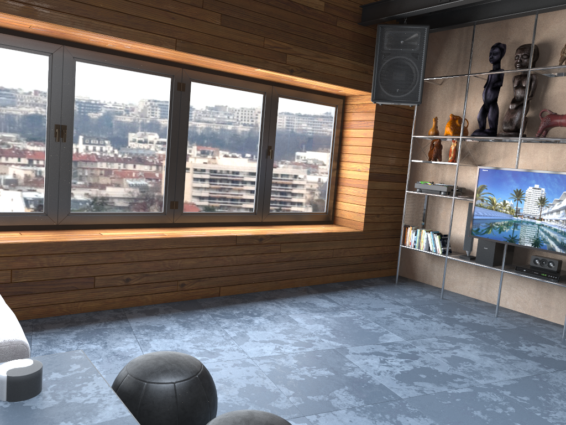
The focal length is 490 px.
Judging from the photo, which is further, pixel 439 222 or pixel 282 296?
pixel 439 222

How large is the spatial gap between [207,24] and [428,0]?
188 centimetres

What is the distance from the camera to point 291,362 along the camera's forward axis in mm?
2983

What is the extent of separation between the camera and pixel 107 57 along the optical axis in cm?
383

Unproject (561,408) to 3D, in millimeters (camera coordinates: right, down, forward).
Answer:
(1517, 1073, 2671)

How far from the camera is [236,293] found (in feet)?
14.2

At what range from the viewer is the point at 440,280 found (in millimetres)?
5202

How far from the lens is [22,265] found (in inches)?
128

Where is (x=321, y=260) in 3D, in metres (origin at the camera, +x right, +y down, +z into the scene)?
(0.38, 0.49, 4.88)

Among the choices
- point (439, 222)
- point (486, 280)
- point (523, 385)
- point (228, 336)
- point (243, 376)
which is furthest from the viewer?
point (439, 222)

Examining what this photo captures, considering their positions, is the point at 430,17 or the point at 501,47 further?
the point at 430,17

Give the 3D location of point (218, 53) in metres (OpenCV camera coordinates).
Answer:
(-0.51, -1.25, 3.90)

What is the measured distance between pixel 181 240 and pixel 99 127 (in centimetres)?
110

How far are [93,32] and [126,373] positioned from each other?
2497 millimetres

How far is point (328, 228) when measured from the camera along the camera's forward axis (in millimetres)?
5127

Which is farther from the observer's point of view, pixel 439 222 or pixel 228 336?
pixel 439 222

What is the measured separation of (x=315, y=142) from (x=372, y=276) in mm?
1588

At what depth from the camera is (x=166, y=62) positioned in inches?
162

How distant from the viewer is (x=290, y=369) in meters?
2.88

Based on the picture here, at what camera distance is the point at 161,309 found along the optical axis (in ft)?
12.3

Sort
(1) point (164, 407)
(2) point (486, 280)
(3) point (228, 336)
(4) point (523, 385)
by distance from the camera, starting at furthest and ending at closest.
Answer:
(2) point (486, 280) → (3) point (228, 336) → (4) point (523, 385) → (1) point (164, 407)

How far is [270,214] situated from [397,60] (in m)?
1.91

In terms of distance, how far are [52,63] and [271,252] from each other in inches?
91.8
